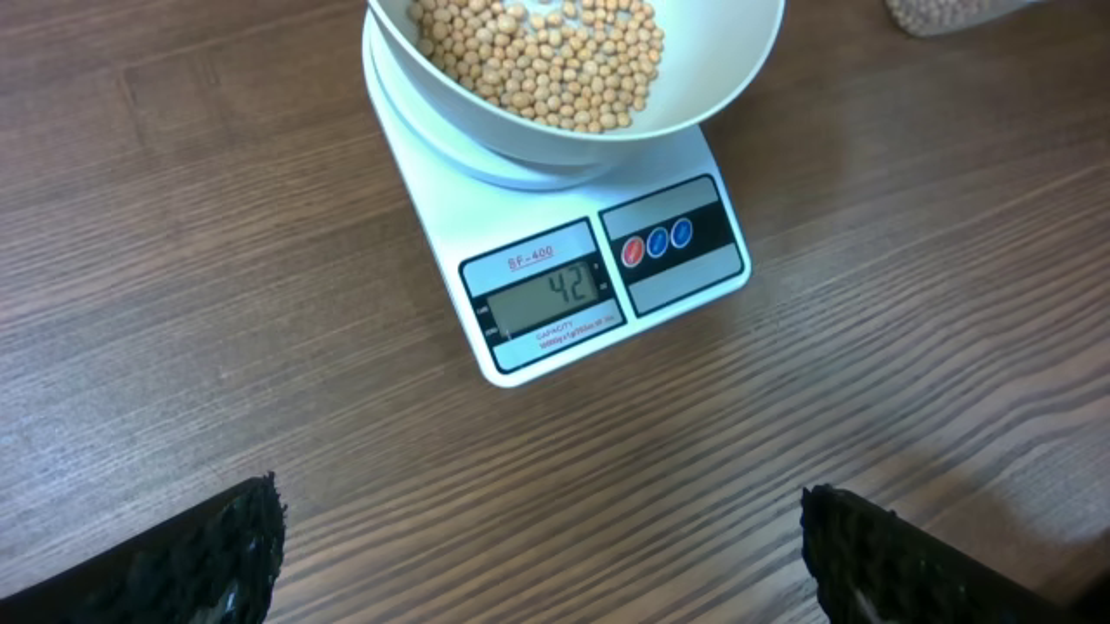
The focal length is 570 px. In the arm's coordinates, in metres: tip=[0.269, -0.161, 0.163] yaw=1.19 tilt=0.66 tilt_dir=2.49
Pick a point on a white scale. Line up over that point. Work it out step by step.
White scale: pixel (576, 262)
Where the gripper would land: (477, 450)
Gap right in the picture ≈ 0.042 m
Gap up in the picture ≈ 0.089 m
Picture right, in the arm's axes = (cos(yaw), sin(yaw)) = (cos(1.19), sin(1.19)) = (0.372, 0.928)
Picture up, in the arm's axes = (-sin(yaw), cos(yaw)) = (-0.928, 0.372)
Move = gap right * picture right + gap up * picture up = 0.042 * (0.372, 0.928) + 0.089 * (-0.928, 0.372) = (-0.067, 0.072) m
New position = tip + move = (0.269, -0.161) + (-0.067, 0.072) = (0.202, -0.089) m
Length of the move = sqrt((-0.067)^2 + 0.072^2) = 0.098 m
Lined up before moving (within 0.02 m)? 0.098 >= 0.02, so no
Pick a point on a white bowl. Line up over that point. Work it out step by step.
White bowl: pixel (722, 32)
Where the gripper would land: (477, 450)
Gap right in the picture ≈ 0.093 m
Gap up in the picture ≈ 0.180 m
Picture right, in the arm's axes = (cos(yaw), sin(yaw)) = (cos(1.19), sin(1.19)) = (0.372, 0.928)
Picture up, in the arm's axes = (-sin(yaw), cos(yaw)) = (-0.928, 0.372)
Move = gap right * picture right + gap up * picture up = 0.093 * (0.372, 0.928) + 0.180 * (-0.928, 0.372) = (-0.132, 0.153) m
New position = tip + move = (0.269, -0.161) + (-0.132, 0.153) = (0.137, -0.008) m
Length of the move = sqrt((-0.132)^2 + 0.153^2) = 0.202 m
Lined up before moving (within 0.02 m)? 0.202 >= 0.02, so no
